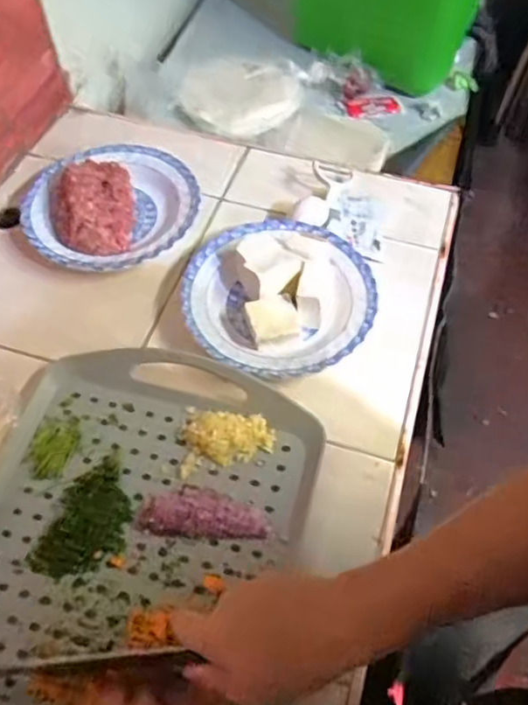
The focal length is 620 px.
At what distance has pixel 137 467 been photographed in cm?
63.3

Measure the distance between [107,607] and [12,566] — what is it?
0.095 metres

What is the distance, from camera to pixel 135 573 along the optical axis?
58.1 cm

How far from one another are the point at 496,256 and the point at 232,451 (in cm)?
147.7

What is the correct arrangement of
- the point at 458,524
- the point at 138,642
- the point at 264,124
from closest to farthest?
the point at 458,524 → the point at 138,642 → the point at 264,124

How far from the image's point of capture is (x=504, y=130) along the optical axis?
2.281 meters

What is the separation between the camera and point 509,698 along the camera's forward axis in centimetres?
43.5

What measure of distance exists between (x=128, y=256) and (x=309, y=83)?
1.837 ft

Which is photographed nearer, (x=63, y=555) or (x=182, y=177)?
(x=63, y=555)

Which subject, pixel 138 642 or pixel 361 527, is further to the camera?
pixel 361 527

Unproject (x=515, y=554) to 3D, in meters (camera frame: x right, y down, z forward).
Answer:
(0.166, 0.132, 0.422)

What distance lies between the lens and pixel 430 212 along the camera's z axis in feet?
2.705

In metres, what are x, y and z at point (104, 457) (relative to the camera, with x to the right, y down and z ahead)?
(-0.158, 0.103, 0.636)

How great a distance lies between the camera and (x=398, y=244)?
790 mm

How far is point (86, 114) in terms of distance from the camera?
894 mm

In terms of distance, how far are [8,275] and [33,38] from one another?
326 millimetres

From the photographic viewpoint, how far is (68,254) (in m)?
0.737

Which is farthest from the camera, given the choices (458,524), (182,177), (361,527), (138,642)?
(182,177)

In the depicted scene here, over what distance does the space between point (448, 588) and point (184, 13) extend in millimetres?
1207

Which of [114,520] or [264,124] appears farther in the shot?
[264,124]

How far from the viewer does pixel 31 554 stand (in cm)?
58.7

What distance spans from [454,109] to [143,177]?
0.627 metres

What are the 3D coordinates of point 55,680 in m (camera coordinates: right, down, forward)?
(-0.166, 0.260, 0.531)
